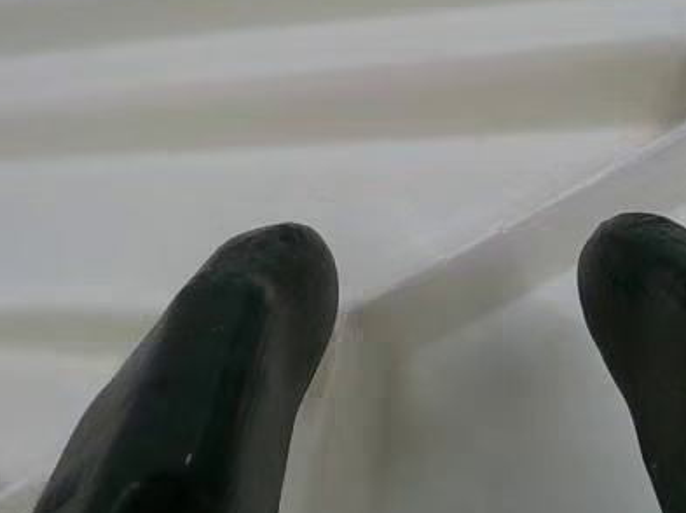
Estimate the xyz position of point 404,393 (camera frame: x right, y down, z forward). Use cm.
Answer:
(1.3, 2.7, 14.6)

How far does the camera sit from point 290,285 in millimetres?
84

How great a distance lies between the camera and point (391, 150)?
0.183 meters

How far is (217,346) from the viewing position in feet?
0.221

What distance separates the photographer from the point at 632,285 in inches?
3.28

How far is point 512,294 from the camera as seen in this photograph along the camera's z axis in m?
0.148

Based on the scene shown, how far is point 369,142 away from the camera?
0.186 metres

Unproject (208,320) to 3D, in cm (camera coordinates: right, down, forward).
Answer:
(-1.3, 0.6, 7.1)

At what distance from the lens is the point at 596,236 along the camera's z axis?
0.319ft

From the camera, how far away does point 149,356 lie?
0.226 ft

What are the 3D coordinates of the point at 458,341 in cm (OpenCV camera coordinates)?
(2.4, 1.7, 14.8)

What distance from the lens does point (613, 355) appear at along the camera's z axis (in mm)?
92

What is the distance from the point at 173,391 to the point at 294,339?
21 millimetres
